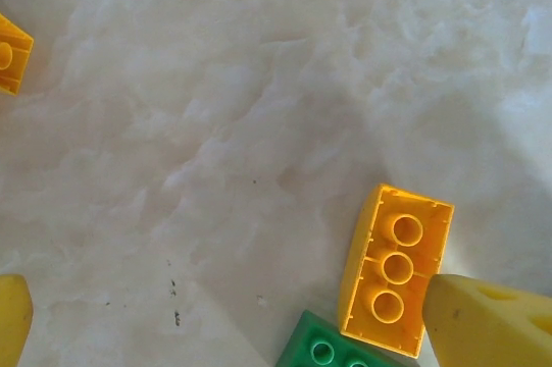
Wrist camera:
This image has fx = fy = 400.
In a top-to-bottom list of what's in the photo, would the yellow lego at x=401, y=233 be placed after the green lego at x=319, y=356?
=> No.
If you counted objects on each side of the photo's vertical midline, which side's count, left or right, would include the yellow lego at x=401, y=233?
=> Right.
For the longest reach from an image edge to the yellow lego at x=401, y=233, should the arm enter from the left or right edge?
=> Left.
